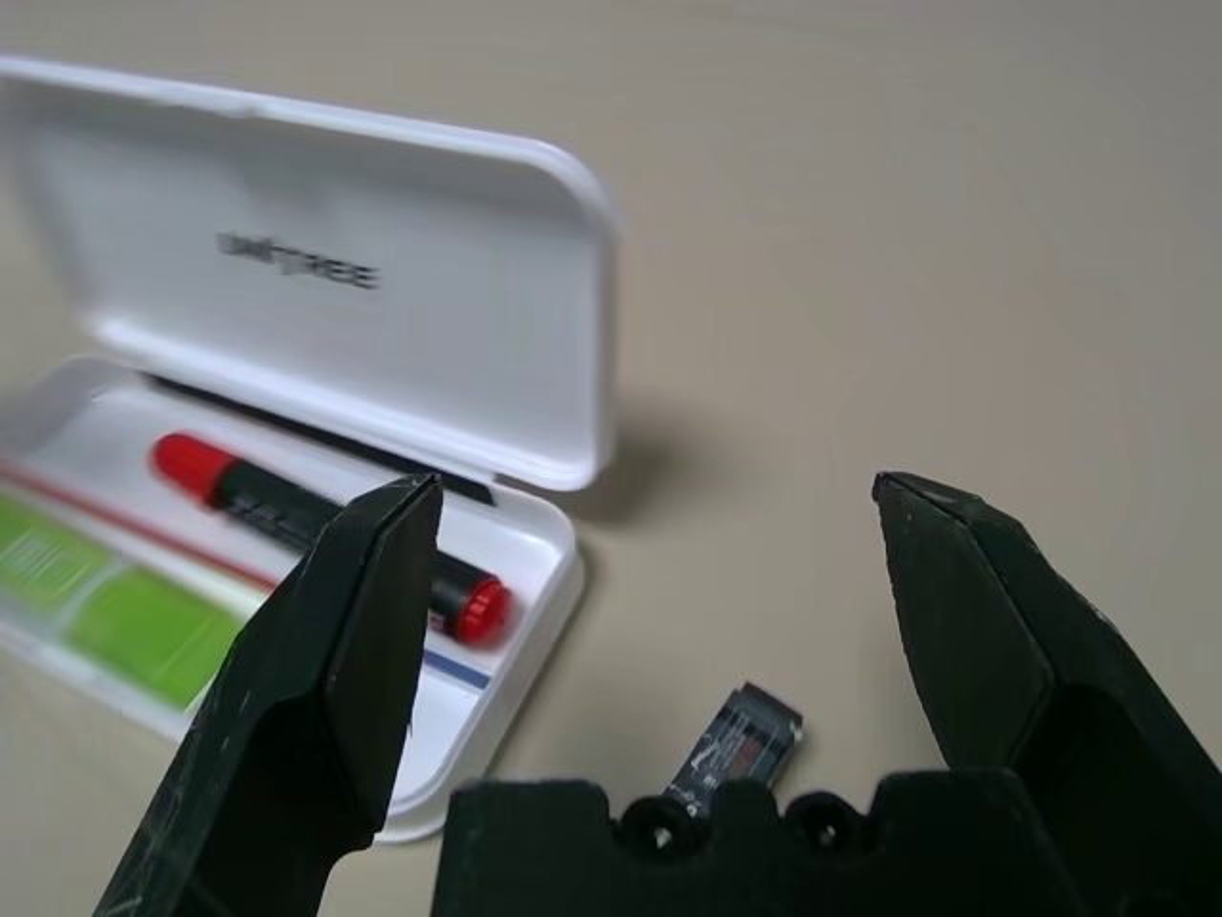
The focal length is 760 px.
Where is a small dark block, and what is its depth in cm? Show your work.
Pixel: (736, 747)
Edge pixels: (704, 734), (772, 782)
Apparent size = sqrt((772 - 704)**2 + (782 - 734)**2) = 83 px
Physical size ~ 1.6 cm
Distance = focal length * physical size / apparent size = 760 * 1.6 / 83 = 14.7 cm
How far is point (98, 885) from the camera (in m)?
0.156
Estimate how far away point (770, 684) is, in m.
0.175
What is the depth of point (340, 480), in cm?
21.7
